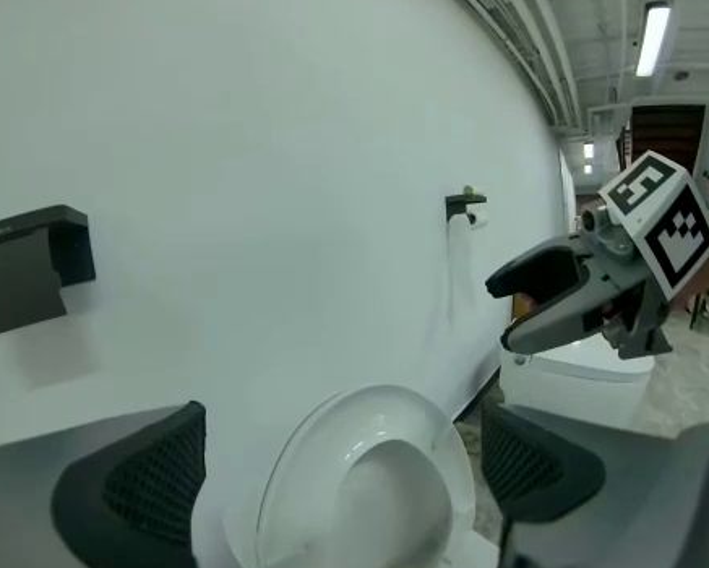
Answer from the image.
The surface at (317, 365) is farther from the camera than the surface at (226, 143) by 16 centimetres.
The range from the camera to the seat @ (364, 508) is 25 centimetres.
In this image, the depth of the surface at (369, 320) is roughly 63 centimetres.
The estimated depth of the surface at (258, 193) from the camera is 42 centimetres.
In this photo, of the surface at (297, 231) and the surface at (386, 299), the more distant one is the surface at (386, 299).
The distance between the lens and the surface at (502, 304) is 134 centimetres.
